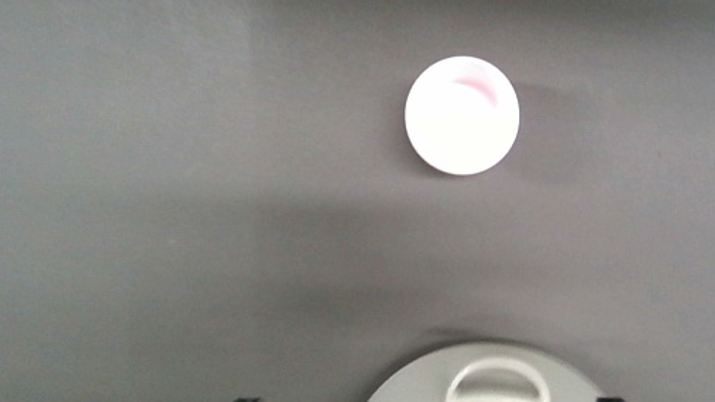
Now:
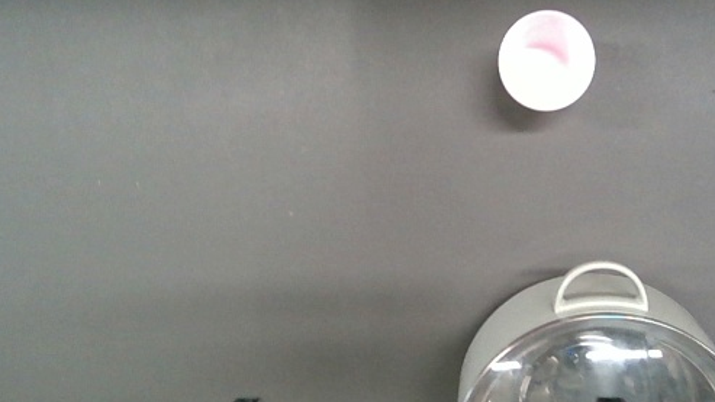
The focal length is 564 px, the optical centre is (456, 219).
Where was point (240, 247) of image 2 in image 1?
[111, 271]
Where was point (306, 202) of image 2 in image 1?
[189, 229]
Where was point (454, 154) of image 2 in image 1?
[361, 193]
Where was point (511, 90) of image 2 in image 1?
[419, 150]
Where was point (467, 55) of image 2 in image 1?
[384, 83]
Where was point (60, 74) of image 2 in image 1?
out of view
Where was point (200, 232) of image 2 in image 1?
[66, 250]
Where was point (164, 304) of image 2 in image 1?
[22, 325]
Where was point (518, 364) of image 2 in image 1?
out of view
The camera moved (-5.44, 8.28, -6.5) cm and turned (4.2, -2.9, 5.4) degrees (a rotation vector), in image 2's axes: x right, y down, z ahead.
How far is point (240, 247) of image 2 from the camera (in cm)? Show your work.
In image 1: (111, 271)
Lens distortion: small
Without the rotation = (111, 271) rotated by (-4.2, 2.9, -5.4) degrees = (154, 341)
Parallax in y = 341 - 247 = 94 px
Pixels from centre = 341 - 219 = 122 px
Depth = (focal length · move down - pixels from centre · move ahead) / parallax = (564 · 8.28 - 122 · (-6.5)) / 94 = (4669.92 - (-793)) / 94 = 5462.92 / 94 = 58.1 cm
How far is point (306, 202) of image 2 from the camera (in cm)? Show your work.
In image 1: (189, 229)
Lens distortion: small
Without the rotation = (189, 229) rotated by (-4.2, 2.9, -5.4) degrees = (226, 293)
Parallax in y = 293 - 202 = 91 px
Pixels from centre = 293 - 219 = 74 px
Depth = (focal length · move down - pixels from centre · move ahead) / parallax = (564 · 8.28 - 74 · (-6.5)) / 91 = (4669.92 - (-481)) / 91 = 5150.92 / 91 = 56.6 cm
